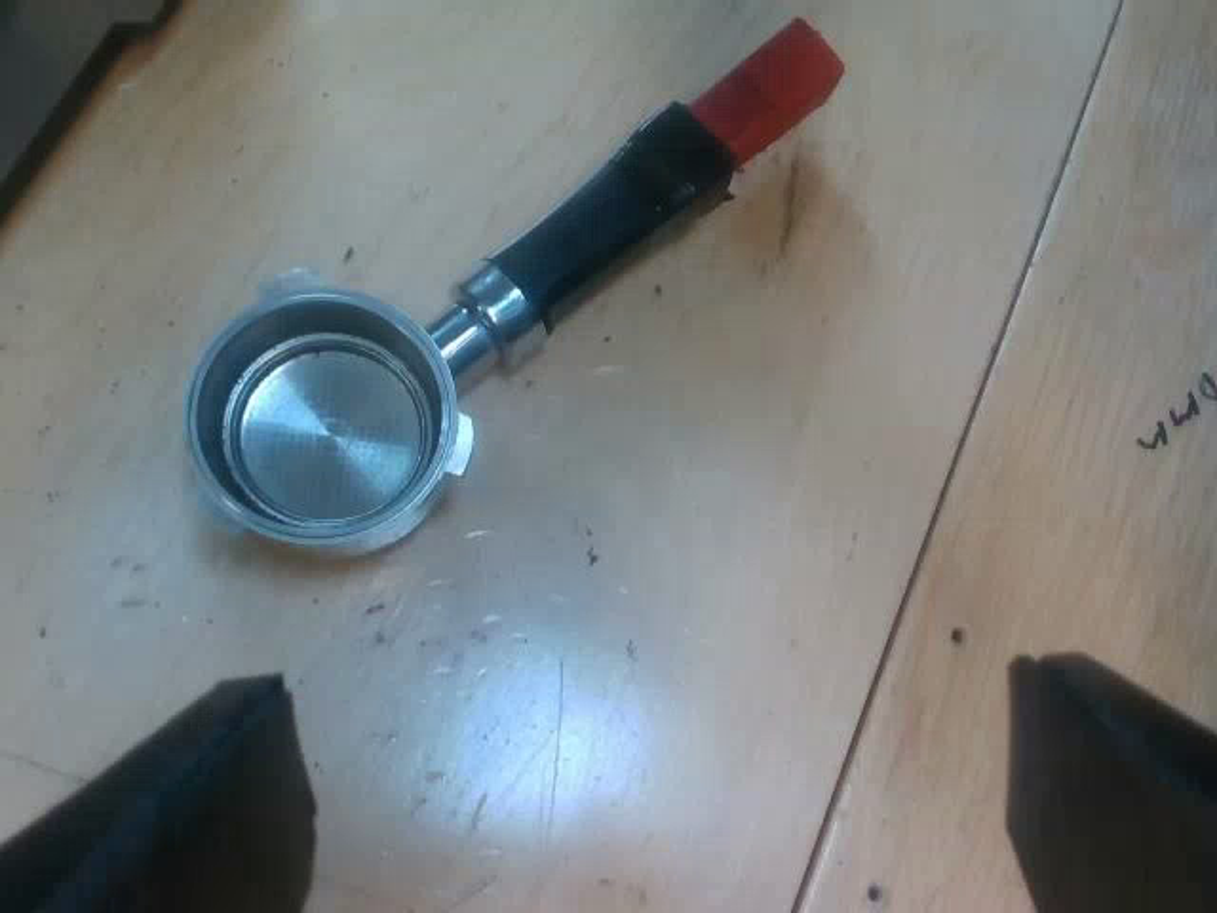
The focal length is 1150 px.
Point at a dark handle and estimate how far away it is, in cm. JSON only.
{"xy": [674, 166], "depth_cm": 30.9}
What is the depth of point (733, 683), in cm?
29.5
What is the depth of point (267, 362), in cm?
28.1
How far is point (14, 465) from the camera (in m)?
0.282
